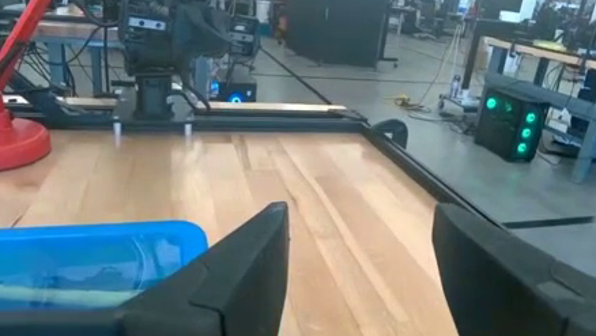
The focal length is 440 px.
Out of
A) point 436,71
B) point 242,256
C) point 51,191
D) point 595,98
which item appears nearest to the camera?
point 242,256

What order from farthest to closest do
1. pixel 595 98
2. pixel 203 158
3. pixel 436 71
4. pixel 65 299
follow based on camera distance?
pixel 436 71 > pixel 595 98 > pixel 203 158 > pixel 65 299

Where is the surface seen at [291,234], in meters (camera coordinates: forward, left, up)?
(0.469, 0.006, -0.070)

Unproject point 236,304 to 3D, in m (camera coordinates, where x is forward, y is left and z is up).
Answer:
(0.067, 0.009, -0.021)

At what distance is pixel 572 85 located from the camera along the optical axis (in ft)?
10.215

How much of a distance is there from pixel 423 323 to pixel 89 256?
10.51 inches

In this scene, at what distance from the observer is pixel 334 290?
38.5 cm

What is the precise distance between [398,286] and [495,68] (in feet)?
11.537

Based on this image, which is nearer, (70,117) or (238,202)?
(238,202)

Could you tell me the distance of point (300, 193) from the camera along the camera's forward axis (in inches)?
22.15

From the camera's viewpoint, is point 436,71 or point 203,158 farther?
point 436,71

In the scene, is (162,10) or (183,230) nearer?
(183,230)

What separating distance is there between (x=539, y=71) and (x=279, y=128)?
3.200m

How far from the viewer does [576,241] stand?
212.2 cm

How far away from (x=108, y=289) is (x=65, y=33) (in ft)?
5.845

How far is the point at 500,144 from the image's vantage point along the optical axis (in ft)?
10.447

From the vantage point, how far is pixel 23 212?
459mm

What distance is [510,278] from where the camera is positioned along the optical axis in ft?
0.229

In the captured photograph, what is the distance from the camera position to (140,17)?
54.9cm

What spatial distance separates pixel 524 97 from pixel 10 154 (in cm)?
321.9

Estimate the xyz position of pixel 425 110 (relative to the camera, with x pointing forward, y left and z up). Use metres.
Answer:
(3.889, -1.142, 0.512)

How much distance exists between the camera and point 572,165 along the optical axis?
124.06 inches

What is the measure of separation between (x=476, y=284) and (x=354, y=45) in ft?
15.069
